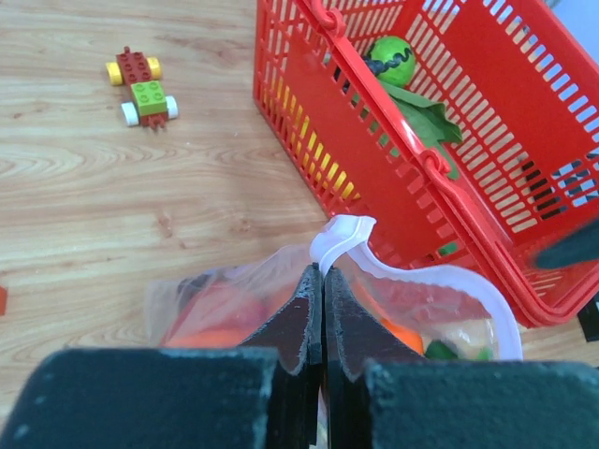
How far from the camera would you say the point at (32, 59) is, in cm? 51.5
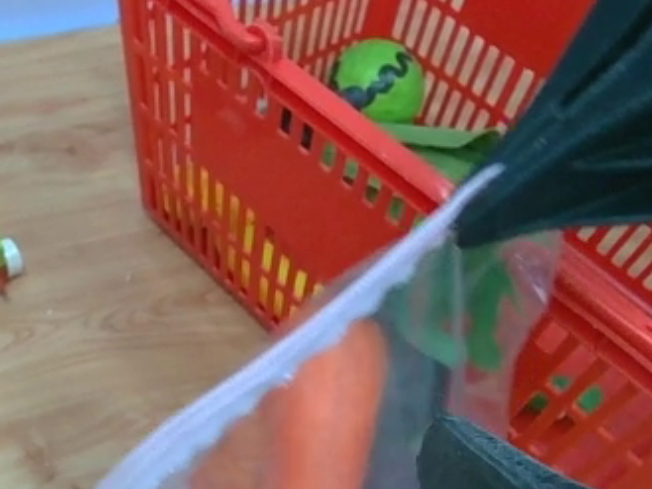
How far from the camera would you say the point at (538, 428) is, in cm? 43.8
